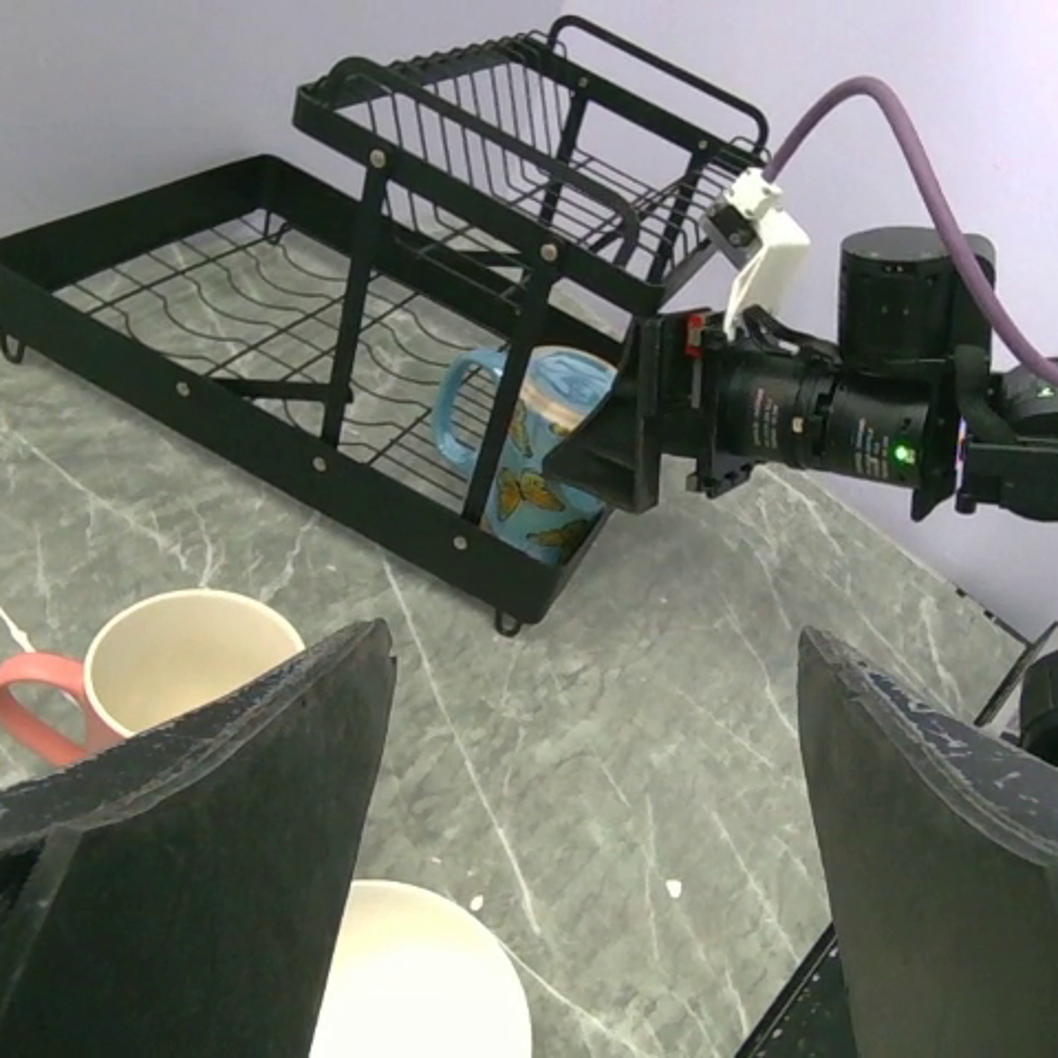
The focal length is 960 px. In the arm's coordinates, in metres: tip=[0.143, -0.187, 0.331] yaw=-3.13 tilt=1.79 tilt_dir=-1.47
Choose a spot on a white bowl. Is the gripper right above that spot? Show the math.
White bowl: pixel (422, 997)
Going straight down, the gripper lands: below the image
Error right in the image ~ 0.026 m
Error up in the image ~ 0.079 m
Image right, in the arm's axes = (cos(yaw), sin(yaw)) = (cos(-3.13), sin(-3.13)) = (-1.000, -0.012)
Image up, in the arm's axes = (-sin(yaw), cos(yaw)) = (0.012, -1.000)
Move = error right * image right + error up * image up = 0.026 * (-1.000, -0.012) + 0.079 * (0.012, -1.000) = (-0.025, -0.079) m
Goal = tip + move = (0.143, -0.187) + (-0.025, -0.079) = (0.118, -0.266) m
Distance to move = sqrt((-0.025)**2 + (-0.079)**2) = 0.083 m
Lined up (within 0.02 m)? 0.083 >= 0.02, so no
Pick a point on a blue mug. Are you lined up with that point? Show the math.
Blue mug: pixel (538, 512)
Going straight down, the gripper lands: below the image
Error right in the image ~ 0.036 m
Error up in the image ~ 0.355 m
Image right, in the arm's axes = (cos(yaw), sin(yaw)) = (cos(-3.13), sin(-3.13)) = (-1.000, -0.012)
Image up, in the arm's axes = (-sin(yaw), cos(yaw)) = (0.012, -1.000)
Move = error right * image right + error up * image up = 0.036 * (-1.000, -0.012) + 0.355 * (0.012, -1.000) = (-0.032, -0.355) m
Goal = tip + move = (0.143, -0.187) + (-0.032, -0.355) = (0.111, -0.542) m
Distance to move = sqrt((-0.032)**2 + (-0.355)**2) = 0.356 m
Lined up (within 0.02 m)? 0.356 >= 0.02, so no
